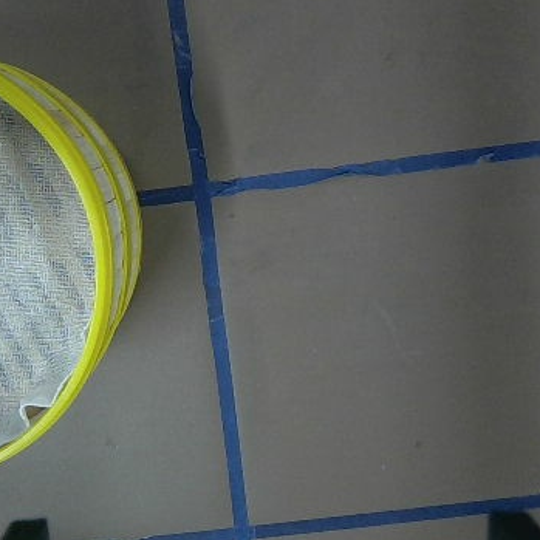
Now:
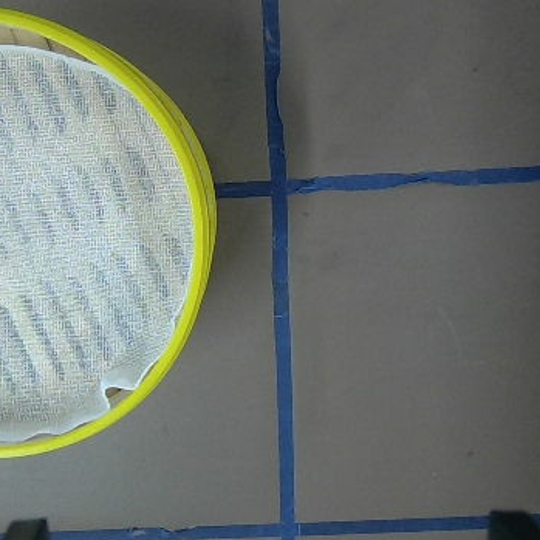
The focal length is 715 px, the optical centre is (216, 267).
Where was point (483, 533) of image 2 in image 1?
[439, 522]
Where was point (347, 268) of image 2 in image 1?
[278, 267]
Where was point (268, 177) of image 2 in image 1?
[190, 181]
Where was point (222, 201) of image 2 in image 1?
[146, 209]
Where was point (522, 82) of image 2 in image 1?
[436, 68]
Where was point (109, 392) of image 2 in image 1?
[28, 410]
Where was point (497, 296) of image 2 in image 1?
[431, 284]
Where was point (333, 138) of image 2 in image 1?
[252, 138]
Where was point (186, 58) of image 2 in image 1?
[97, 68]
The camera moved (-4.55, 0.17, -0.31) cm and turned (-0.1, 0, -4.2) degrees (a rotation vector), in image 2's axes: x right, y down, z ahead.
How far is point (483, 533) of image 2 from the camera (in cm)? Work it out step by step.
Same point in image 1: (439, 522)
Lens distortion: small
Without the rotation = (439, 522) rotated by (0.1, 0, 4.2) degrees = (420, 536)
Shift in x = 420 - 483 = -63 px
Pixels from centre = 420 - 216 = 204 px
Depth = (focal length × move right - pixels from centre × move ahead) / shift = (715 × (-4.55) - 204 × (-0.31)) / (-63) = (-3253.25 - (-63.24)) / (-63) = -3190.01 / (-63) = 50.6 cm
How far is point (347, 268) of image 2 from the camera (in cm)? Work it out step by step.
Same point in image 1: (278, 267)
Lens distortion: small
Without the rotation = (278, 267) rotated by (0.1, 0, 4.2) degrees = (278, 270)
Shift in x = 278 - 347 = -69 px
Pixels from centre = 278 - 216 = 62 px
Depth = (focal length × move right - pixels from centre × move ahead) / shift = (715 × (-4.55) - 62 × (-0.31)) / (-69) = (-3253.25 - (-19.22)) / (-69) = -3234.03 / (-69) = 46.9 cm
